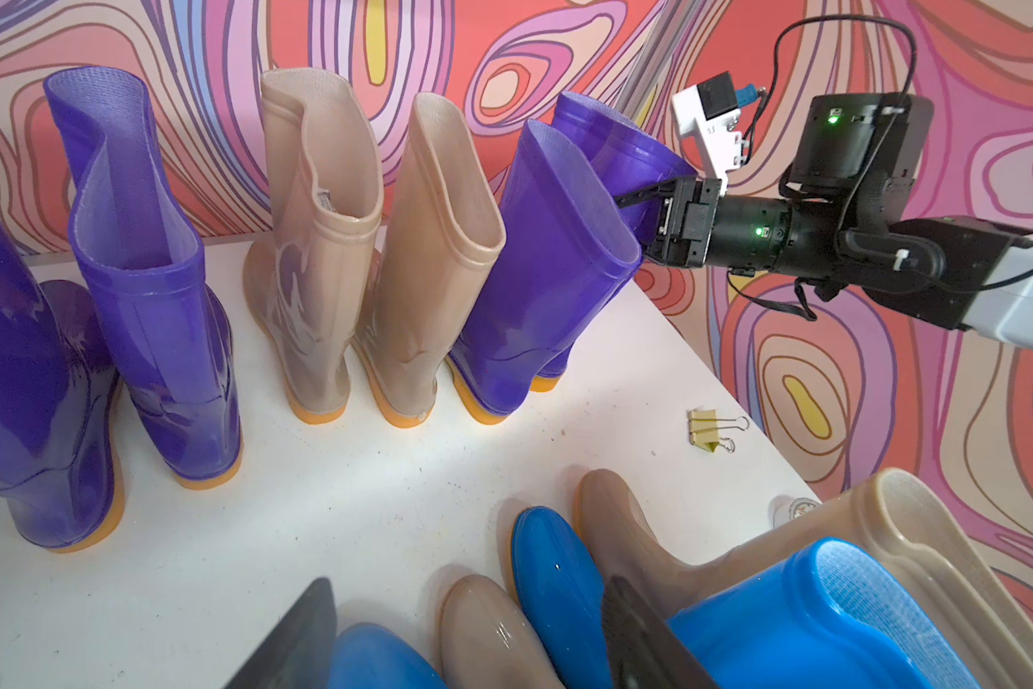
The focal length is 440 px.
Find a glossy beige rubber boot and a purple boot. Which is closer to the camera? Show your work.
Glossy beige rubber boot: at (305, 272), depth ≈ 29.7 cm
Purple boot: at (173, 366), depth ≈ 23.9 cm
Compare the depths: 23.9 < 29.7
Closer to the camera: purple boot
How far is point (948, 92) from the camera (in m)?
0.470
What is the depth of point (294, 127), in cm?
30.5
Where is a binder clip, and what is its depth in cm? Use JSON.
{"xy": [705, 423], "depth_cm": 61.6}
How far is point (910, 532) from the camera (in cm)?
24.4
